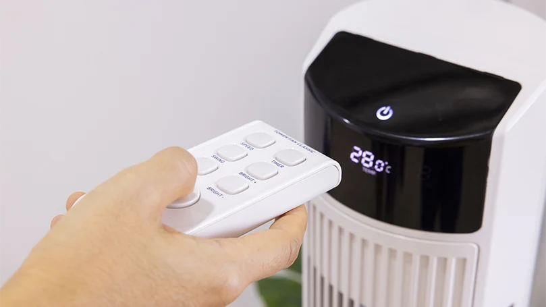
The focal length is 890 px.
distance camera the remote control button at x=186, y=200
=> ~40.3 centimeters
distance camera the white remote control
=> ~42.1 centimeters
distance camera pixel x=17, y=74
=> ~52.7 centimeters
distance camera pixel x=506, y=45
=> ~47.6 centimeters
